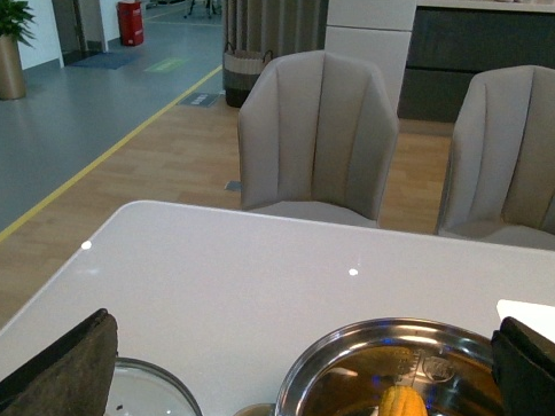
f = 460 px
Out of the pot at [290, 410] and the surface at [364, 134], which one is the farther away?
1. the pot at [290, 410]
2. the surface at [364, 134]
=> 2. the surface at [364, 134]
